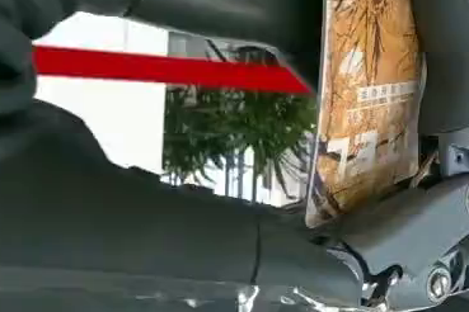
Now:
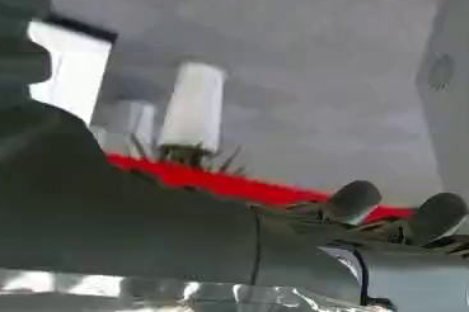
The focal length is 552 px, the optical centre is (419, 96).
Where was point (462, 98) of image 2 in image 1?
out of view
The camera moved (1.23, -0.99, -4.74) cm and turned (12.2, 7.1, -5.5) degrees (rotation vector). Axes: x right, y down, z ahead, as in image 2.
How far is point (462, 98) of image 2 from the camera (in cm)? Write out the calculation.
Same point in image 1: out of view, so can't triangulate
Estimated depth: about 133.1 cm
